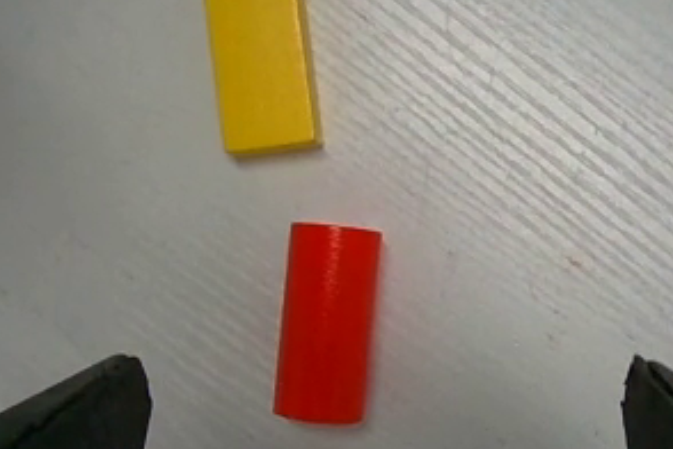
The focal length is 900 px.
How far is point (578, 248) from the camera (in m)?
0.243
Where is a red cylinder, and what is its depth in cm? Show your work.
Position in the image: (326, 321)
Edge pixels: (317, 422), (337, 226)
Size in the image = √((337 - 317)² + (422 - 226)²) = 197 px
Physical size ≈ 5.0 cm
Distance = focal length · physical size / size in the image = 900 · 5.0 / 197 = 22.8 cm
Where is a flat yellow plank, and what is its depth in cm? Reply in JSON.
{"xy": [257, 5], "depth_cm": 23.6}
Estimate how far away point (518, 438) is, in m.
0.245
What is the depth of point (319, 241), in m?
0.229
